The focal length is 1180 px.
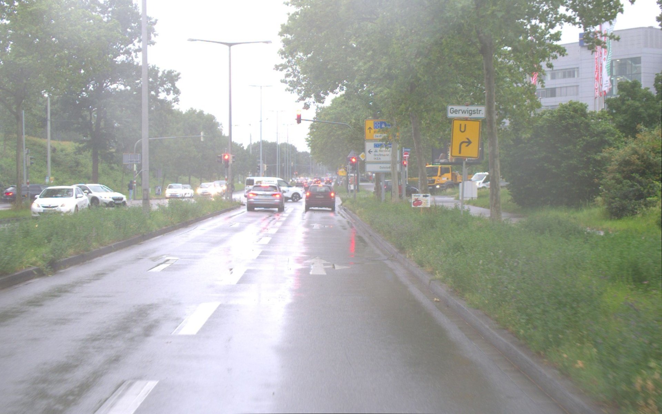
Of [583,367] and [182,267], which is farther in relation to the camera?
[182,267]

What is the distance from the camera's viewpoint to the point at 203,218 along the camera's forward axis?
42225 millimetres

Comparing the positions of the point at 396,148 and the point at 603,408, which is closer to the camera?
the point at 603,408

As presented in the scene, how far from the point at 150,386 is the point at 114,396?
36 centimetres

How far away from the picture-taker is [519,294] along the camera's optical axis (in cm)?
1148

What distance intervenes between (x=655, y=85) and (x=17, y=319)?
185 ft

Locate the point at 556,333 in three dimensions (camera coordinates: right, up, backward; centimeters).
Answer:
(186, -106, -965)

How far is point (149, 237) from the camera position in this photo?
2917 centimetres

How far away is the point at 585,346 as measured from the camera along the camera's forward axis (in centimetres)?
988

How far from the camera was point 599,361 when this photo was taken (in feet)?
28.3

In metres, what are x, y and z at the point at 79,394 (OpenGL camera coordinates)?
(-1.80, -1.37, -8.50)

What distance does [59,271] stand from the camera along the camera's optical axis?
1890 cm

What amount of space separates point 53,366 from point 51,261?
960 cm

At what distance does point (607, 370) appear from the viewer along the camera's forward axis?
27.3ft

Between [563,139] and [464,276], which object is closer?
[464,276]

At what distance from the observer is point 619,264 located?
55.4ft

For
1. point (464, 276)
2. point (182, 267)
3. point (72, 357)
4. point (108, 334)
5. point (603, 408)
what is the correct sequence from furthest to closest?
point (182, 267) → point (464, 276) → point (108, 334) → point (72, 357) → point (603, 408)

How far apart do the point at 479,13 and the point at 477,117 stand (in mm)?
2703

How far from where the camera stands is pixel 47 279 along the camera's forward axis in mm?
17726

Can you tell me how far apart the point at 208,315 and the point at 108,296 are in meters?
2.60

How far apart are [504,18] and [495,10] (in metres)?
0.21

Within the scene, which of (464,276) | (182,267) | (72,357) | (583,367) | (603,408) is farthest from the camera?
(182,267)

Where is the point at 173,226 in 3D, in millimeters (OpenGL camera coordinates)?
(-4484, -669, -34071)
